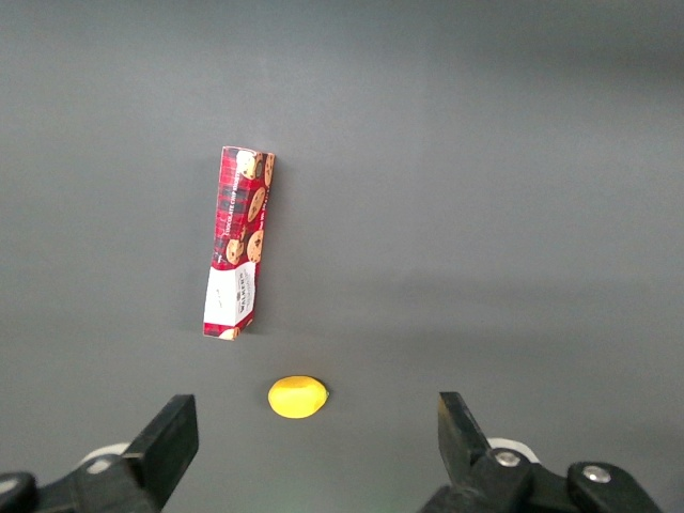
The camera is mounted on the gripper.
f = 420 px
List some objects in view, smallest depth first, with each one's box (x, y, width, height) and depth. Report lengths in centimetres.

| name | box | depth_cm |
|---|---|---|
| red cookie box | [203, 146, 72, 194] | 46.8 |
| yellow lemon | [268, 376, 61, 43] | 57.2 |

